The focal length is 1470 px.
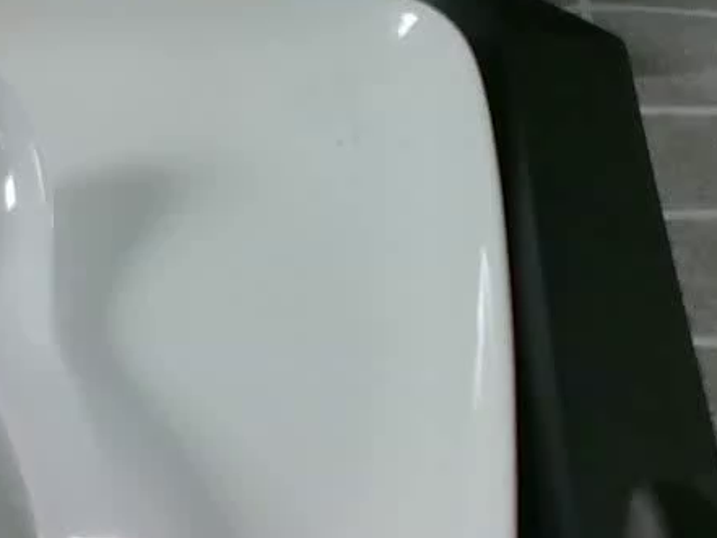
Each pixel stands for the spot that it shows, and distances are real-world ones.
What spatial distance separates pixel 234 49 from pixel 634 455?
147 millimetres

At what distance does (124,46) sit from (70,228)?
2.11 inches

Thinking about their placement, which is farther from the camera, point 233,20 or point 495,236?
point 233,20

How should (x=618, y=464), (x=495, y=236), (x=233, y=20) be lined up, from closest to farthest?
(x=618, y=464) < (x=495, y=236) < (x=233, y=20)

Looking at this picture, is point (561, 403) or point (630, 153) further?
point (630, 153)

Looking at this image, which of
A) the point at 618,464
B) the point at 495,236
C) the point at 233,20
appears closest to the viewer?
the point at 618,464

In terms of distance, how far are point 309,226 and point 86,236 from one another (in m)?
0.048

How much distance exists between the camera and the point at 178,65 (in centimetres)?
34.5

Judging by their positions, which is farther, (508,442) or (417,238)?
(417,238)

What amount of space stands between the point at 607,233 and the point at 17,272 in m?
0.122

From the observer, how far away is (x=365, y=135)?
332mm

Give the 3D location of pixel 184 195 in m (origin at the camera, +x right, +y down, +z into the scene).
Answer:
(-0.039, -0.016, 0.325)

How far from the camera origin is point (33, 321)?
29.9 cm

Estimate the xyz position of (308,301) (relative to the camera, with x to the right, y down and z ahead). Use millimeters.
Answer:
(-10, 7, 305)

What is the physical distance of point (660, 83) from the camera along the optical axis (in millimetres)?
376

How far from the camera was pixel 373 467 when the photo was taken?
273 mm

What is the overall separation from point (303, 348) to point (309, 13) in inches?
3.68

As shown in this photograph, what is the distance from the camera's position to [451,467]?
26.5 cm

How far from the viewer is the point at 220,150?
1.093ft

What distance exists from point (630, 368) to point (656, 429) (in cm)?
1.5

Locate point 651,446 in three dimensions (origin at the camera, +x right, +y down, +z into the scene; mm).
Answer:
(50, 30, 256)

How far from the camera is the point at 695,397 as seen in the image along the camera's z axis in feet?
0.862

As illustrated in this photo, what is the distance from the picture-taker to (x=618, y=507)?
9.74 inches
